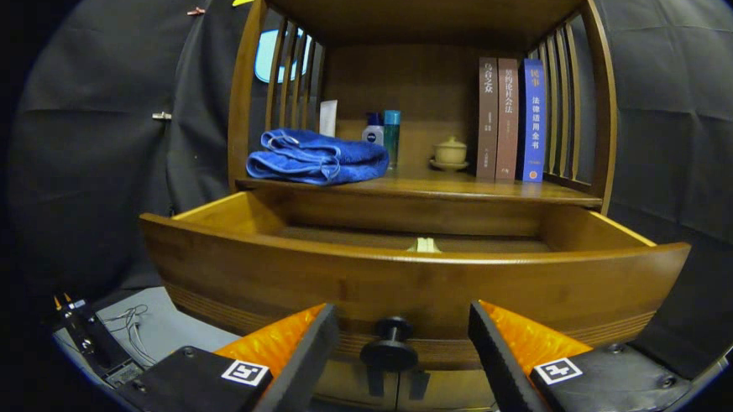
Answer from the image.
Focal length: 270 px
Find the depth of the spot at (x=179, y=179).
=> Close to 44.4 inches.
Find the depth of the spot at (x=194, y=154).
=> Close to 43.7 inches.
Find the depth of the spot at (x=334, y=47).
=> Close to 24.6 inches.
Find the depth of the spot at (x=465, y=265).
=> Close to 6.0 inches.
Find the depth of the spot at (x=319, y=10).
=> Close to 15.8 inches.
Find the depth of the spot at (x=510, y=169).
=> Close to 17.8 inches.
